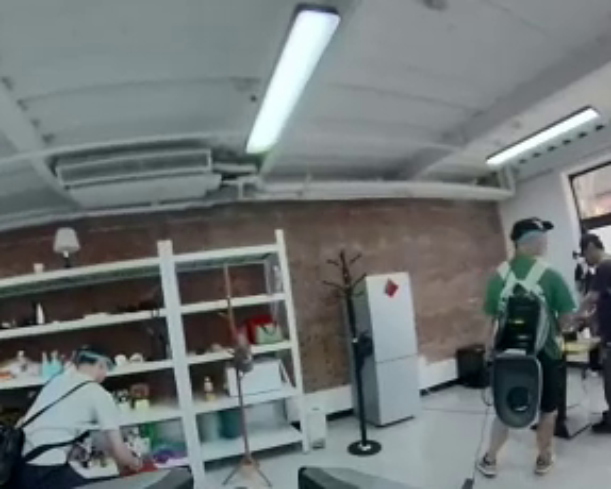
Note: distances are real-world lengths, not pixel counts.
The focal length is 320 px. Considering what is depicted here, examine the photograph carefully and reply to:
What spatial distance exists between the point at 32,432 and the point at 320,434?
2.312 meters

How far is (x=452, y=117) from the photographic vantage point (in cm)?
298.0

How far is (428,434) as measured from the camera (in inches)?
99.35

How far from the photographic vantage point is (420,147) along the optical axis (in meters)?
3.582

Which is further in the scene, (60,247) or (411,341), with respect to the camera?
(411,341)

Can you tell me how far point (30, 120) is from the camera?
1.692 meters

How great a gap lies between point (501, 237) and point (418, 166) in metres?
2.034

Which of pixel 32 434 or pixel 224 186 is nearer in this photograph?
pixel 32 434

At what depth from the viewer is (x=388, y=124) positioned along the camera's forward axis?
117.23 inches

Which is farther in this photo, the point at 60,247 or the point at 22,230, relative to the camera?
the point at 22,230

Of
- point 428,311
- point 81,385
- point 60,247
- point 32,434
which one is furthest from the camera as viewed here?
point 428,311

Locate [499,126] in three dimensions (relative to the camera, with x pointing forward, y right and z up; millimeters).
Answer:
(2752, 1716, 1082)

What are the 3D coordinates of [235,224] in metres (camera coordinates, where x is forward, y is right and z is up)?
(3.249, -0.706, 0.220)

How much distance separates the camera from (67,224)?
102.93 inches

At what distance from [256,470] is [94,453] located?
1362mm

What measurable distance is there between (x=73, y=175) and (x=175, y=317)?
1.400 m

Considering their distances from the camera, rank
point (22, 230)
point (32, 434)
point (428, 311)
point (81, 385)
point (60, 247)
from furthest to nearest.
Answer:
point (428, 311), point (22, 230), point (60, 247), point (81, 385), point (32, 434)

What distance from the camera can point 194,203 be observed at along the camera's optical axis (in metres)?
3.032

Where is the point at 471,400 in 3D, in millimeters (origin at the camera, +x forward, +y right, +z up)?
(3236, 1942, -1652)

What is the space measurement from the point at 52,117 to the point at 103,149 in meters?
0.457

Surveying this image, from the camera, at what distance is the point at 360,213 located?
12.550 ft

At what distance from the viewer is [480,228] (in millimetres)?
4545

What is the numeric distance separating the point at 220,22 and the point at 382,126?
181.4cm
